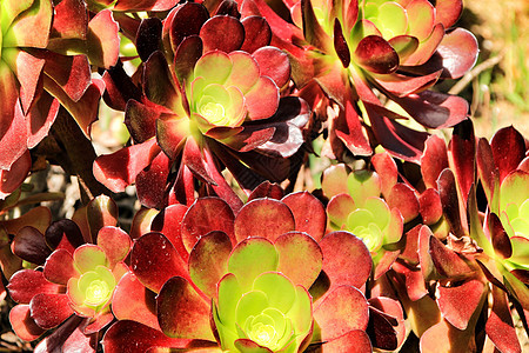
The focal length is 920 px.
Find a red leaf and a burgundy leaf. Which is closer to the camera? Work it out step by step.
Red leaf: at (182, 311), depth ≈ 54.9 cm
Burgundy leaf: at (463, 157), depth ≈ 64.9 cm
Depths: 54.9 < 64.9
Answer: red leaf
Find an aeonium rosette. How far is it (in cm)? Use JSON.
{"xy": [363, 212], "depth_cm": 64.3}
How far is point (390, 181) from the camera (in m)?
0.656
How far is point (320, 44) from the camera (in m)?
0.627
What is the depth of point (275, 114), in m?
0.612
